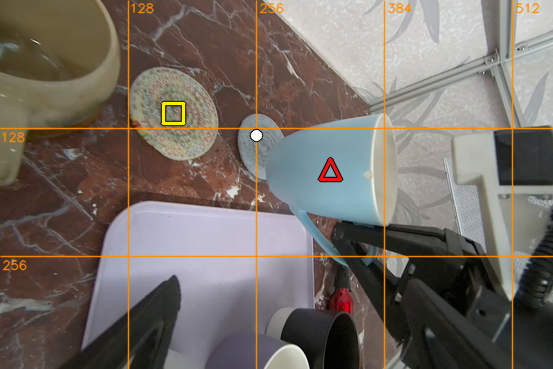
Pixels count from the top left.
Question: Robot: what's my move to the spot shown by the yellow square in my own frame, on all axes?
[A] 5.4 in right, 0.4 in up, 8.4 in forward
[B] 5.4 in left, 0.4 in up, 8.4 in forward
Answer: [B] 5.4 in left, 0.4 in up, 8.4 in forward

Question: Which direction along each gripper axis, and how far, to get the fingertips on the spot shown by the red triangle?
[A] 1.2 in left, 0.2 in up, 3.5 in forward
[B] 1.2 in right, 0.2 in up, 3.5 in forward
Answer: [B] 1.2 in right, 0.2 in up, 3.5 in forward

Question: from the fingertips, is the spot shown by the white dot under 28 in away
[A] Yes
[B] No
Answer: [A] Yes

